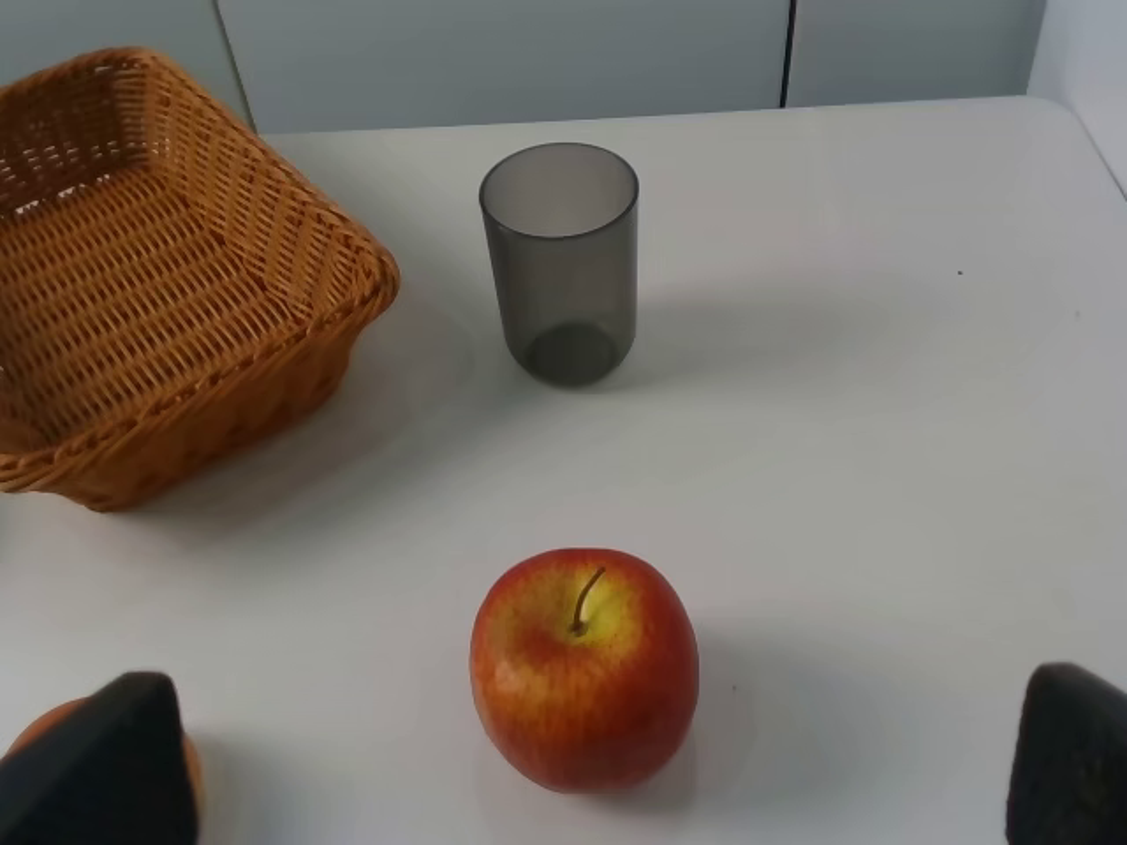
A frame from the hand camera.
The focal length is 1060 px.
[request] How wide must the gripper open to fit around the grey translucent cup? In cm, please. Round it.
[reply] 6cm
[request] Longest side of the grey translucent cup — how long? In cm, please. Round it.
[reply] 11cm
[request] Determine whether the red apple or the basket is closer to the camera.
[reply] The red apple
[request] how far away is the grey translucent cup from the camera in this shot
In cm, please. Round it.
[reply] 45cm
